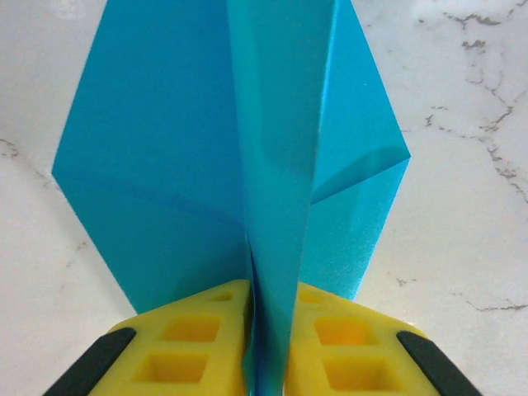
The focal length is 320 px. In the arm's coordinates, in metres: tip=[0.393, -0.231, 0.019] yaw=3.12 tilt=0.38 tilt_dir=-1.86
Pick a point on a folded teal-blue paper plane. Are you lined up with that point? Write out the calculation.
Folded teal-blue paper plane: pixel (206, 165)
Where the gripper would land: (265, 291)
Gap right in the image ~ -0.017 m
Gap up in the image ~ 0.039 m
Image right, in the arm's axes = (cos(yaw), sin(yaw)) = (cos(3.12), sin(3.12)) = (-1.000, 0.022)
Image up, in the arm's axes = (-sin(yaw), cos(yaw)) = (-0.022, -1.000)
Move = gap right * image right + gap up * image up = -0.017 * (-1.000, 0.022) + 0.039 * (-0.022, -1.000) = (0.016, -0.039) m
New position = tip + move = (0.393, -0.231) + (0.016, -0.039) = (0.409, -0.270) m
Distance to move = sqrt(0.016**2 + (-0.039)**2) = 0.042 m
Lined up (within 0.02 m)? 0.042 >= 0.02, so no
